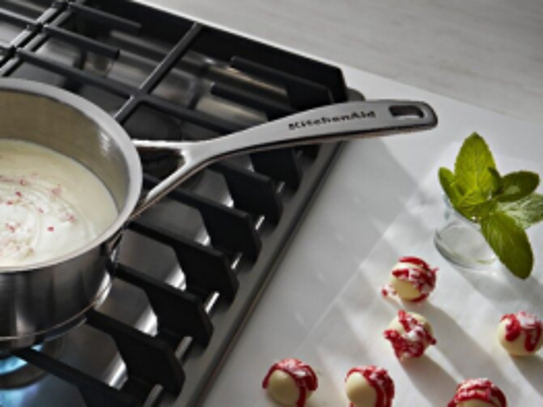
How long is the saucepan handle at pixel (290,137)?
17.9 centimetres
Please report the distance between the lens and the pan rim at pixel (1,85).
100.4 centimetres
